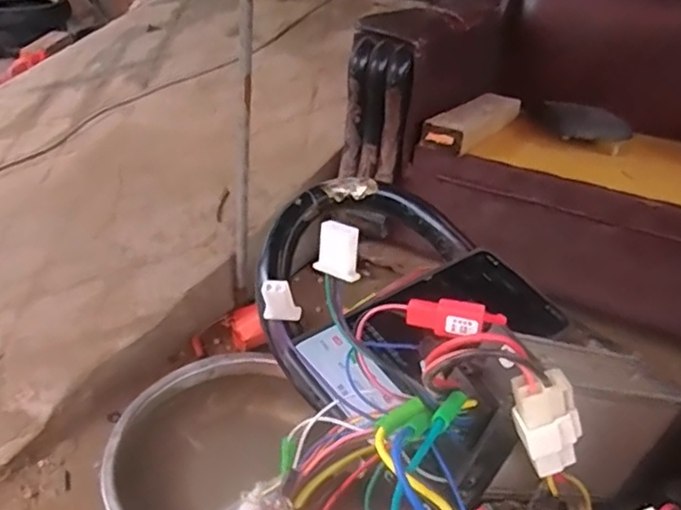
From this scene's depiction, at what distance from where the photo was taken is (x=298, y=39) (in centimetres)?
197.8

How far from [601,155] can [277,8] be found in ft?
4.213

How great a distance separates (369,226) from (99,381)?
85.9 centimetres

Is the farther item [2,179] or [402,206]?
[2,179]

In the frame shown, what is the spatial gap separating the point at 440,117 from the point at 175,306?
626 millimetres

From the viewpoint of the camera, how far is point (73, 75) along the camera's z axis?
190.9 centimetres

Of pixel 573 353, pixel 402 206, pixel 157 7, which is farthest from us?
pixel 157 7

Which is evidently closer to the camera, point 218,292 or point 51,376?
point 51,376

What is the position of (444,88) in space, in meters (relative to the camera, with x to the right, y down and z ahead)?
(0.215, -0.347, 1.304)

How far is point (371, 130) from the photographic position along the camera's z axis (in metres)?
1.240

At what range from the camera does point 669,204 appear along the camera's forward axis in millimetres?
1042

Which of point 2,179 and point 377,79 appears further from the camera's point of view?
point 2,179

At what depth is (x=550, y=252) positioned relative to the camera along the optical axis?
3.716 feet

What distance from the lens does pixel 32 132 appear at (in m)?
1.708

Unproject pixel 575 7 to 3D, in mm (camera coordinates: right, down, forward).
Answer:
(560, -590, 1497)

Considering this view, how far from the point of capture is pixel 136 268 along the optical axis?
128.2 cm

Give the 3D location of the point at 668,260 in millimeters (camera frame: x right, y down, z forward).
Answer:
(532, 9, 1019)

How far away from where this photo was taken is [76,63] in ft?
6.346

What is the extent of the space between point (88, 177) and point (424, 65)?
0.929 m

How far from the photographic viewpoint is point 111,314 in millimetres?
1222

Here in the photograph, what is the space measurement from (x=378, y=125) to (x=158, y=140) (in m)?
0.747

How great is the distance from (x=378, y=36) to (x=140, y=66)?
103.0 cm

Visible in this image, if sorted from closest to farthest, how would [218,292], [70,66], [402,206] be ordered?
[402,206] < [218,292] < [70,66]
